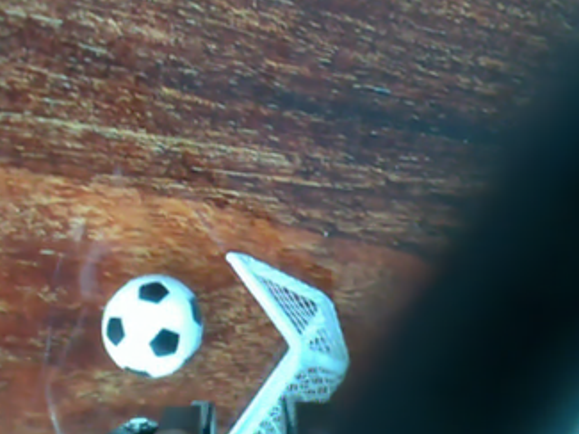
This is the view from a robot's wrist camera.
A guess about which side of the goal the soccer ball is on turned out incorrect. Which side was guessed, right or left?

right

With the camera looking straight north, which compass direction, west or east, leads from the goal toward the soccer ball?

west

